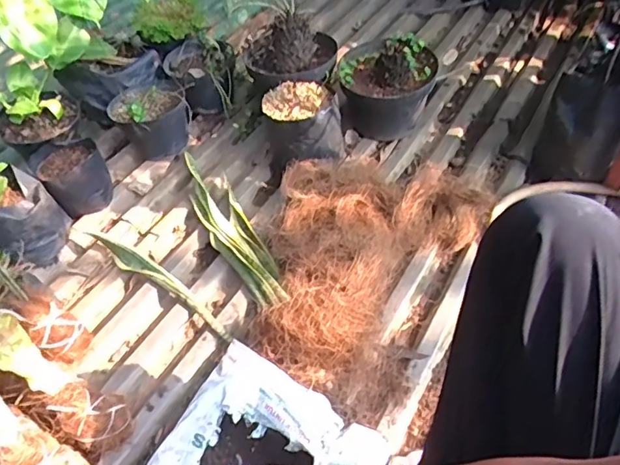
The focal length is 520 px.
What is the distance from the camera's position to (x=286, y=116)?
1037mm

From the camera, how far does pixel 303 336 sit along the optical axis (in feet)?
2.546

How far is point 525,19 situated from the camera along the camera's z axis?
1537 millimetres

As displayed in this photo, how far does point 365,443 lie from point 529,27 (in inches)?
53.86

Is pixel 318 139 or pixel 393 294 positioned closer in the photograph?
pixel 393 294

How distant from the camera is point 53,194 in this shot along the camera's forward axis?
3.337ft

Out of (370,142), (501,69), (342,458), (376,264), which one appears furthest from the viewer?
(501,69)

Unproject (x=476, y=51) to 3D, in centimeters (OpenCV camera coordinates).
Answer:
(45.8, -49.9, 141.8)

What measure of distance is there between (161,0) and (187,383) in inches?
37.11

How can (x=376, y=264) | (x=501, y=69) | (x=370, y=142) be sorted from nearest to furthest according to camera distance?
1. (x=376, y=264)
2. (x=370, y=142)
3. (x=501, y=69)

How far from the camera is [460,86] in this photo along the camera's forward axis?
1.317m

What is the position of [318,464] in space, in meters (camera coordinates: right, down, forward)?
(0.011, 0.302, 0.671)

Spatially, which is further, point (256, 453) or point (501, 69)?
point (501, 69)

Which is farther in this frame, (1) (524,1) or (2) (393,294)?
(1) (524,1)

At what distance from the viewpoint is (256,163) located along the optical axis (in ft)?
3.646

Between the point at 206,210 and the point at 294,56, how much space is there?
385mm

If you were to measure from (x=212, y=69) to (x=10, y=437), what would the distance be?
84.2 centimetres

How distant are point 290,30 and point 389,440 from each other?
2.718 feet

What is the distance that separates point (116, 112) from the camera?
113.3 centimetres

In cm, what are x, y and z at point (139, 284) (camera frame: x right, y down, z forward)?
(-31.6, 9.7, 95.6)

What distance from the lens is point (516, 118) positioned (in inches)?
46.70

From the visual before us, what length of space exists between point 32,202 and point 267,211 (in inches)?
17.03

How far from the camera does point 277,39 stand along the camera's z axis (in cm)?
112.0
